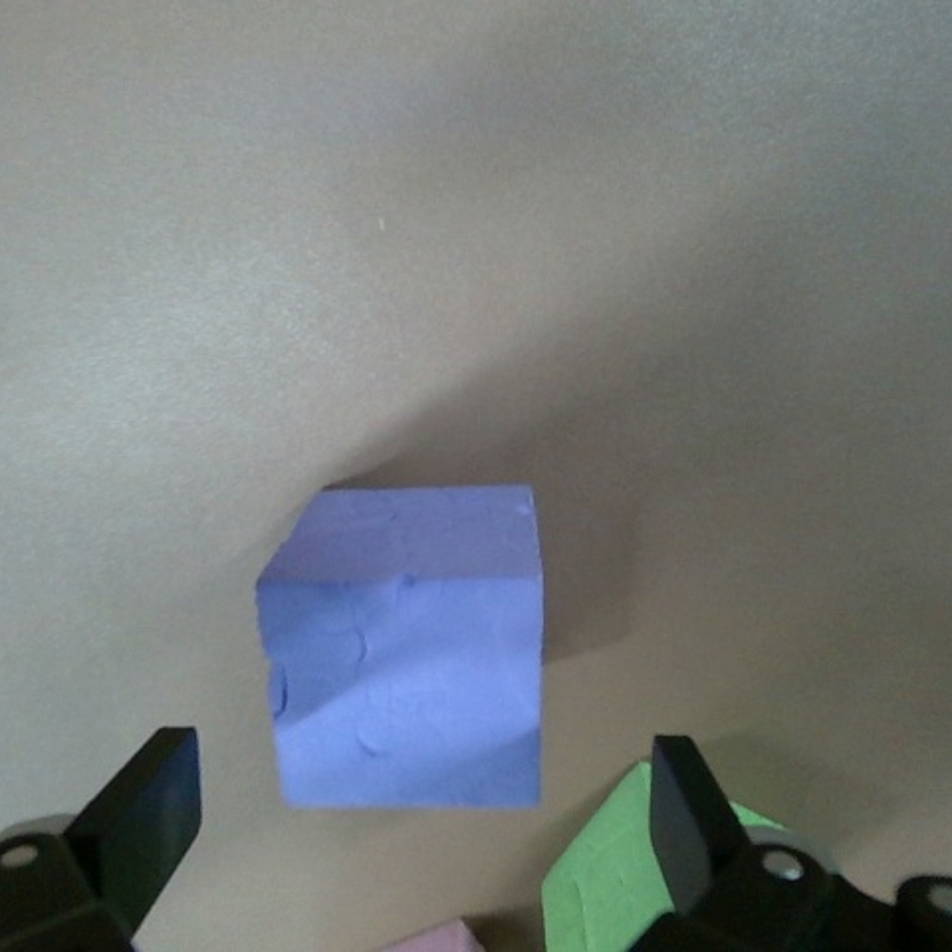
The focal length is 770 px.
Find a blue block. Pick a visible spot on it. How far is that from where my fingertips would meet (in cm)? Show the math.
Where the fingertips would meet: pixel (426, 775), depth ≈ 16.4 cm
Blue block: pixel (399, 599), depth ≈ 16.0 cm
Forward = object depth − fingertip depth = 16.0 − 16.4 = -0.4 cm
Right of the fingertips ≈ -0.5 cm
Down from the fingertips ≈ -3.8 cm
Distance = √(forward² + right² + down²) = √((-0.4)² + (-0.5)² + (-3.8)²) = 3.9 cm
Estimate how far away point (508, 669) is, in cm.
16.5
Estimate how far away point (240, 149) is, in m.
0.19
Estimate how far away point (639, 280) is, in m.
0.20
